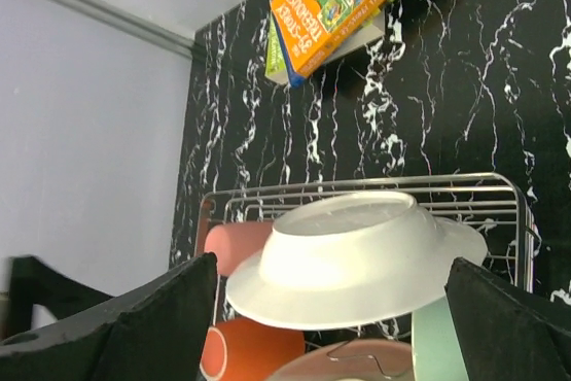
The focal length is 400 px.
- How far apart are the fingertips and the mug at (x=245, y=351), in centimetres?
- Roughly 32.8 centimetres.
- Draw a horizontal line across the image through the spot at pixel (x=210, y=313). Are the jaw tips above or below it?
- Above.
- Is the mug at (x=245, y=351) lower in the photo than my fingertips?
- Yes.
